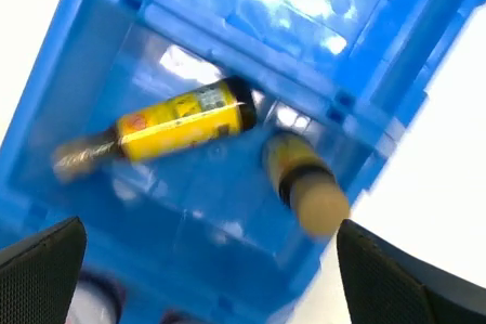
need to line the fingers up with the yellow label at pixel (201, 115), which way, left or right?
I'm going with left.

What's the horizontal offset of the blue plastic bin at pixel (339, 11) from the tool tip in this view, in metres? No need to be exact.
Roughly 0.09 m to the right.

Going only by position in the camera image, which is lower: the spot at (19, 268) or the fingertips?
In the camera image, the spot at (19, 268) appears lower than the fingertips.

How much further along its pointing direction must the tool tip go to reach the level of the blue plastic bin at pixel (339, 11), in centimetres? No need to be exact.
Something like 24 cm.

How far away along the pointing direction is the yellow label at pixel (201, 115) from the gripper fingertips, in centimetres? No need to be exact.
15 cm along the approach axis.

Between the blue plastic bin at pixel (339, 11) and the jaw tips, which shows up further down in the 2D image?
The jaw tips are further down in the 2D image.

